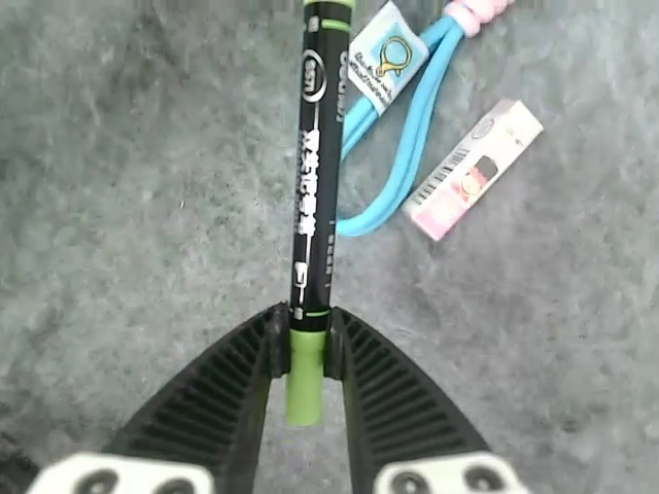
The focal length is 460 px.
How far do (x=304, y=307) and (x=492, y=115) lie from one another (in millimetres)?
111

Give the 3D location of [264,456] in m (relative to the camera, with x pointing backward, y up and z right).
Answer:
(-0.210, -0.094, -0.034)

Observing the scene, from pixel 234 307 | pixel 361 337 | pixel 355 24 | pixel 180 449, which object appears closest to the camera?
pixel 180 449

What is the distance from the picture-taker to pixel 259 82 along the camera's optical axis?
0.573 feet

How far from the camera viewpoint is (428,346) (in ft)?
0.677

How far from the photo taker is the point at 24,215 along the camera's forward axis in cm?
17.7

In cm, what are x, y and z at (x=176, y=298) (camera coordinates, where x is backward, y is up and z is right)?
(-19.1, -2.1, -6.7)

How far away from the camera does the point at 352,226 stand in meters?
0.184

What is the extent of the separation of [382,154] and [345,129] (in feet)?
0.065

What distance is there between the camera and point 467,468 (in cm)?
7.5

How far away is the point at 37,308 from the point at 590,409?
248 mm

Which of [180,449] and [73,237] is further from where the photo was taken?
[73,237]

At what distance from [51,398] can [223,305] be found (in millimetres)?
82

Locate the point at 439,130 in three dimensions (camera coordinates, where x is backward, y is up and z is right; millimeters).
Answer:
(-185, 47, 39)

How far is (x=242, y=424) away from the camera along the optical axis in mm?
89

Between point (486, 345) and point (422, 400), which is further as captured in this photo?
point (486, 345)

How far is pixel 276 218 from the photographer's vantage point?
18.7 cm

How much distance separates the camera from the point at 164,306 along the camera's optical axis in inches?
7.51

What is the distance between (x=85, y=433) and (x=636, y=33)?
282 mm

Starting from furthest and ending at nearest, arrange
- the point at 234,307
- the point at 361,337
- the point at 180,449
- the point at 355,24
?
the point at 234,307
the point at 355,24
the point at 361,337
the point at 180,449

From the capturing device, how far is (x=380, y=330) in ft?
0.664

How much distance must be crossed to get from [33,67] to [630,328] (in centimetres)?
26.9

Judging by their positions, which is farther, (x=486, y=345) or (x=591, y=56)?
(x=486, y=345)
